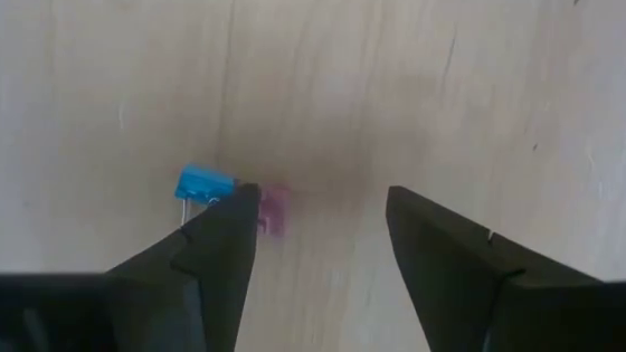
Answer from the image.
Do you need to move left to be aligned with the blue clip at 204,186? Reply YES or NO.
YES
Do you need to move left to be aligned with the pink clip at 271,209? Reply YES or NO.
YES
